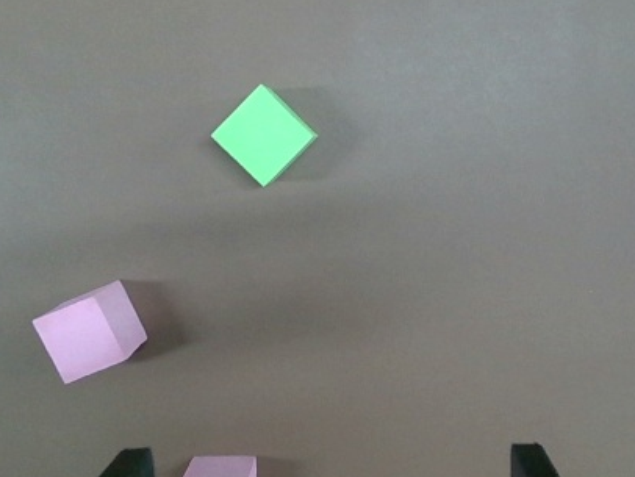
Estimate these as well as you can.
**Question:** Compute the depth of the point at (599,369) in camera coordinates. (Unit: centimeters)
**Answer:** The depth is 57.3 cm.

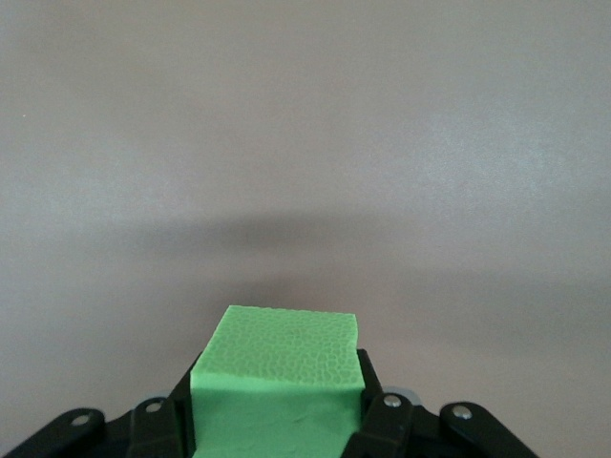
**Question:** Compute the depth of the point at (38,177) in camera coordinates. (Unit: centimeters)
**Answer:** The depth is 36.0 cm.

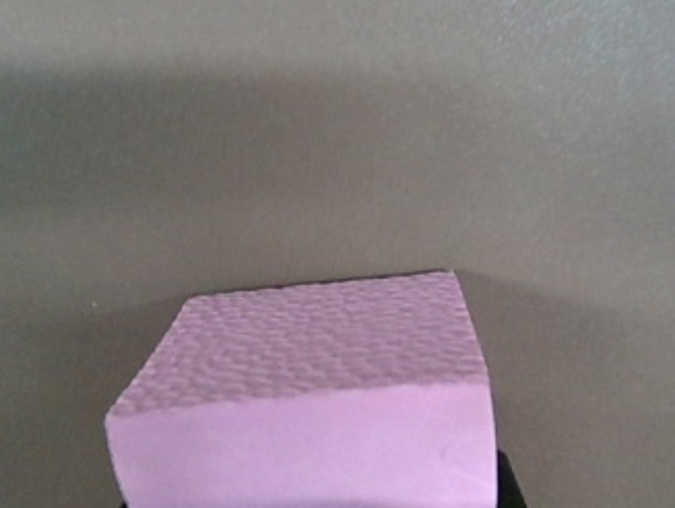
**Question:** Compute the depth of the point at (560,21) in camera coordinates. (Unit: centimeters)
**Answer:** The depth is 16.5 cm.

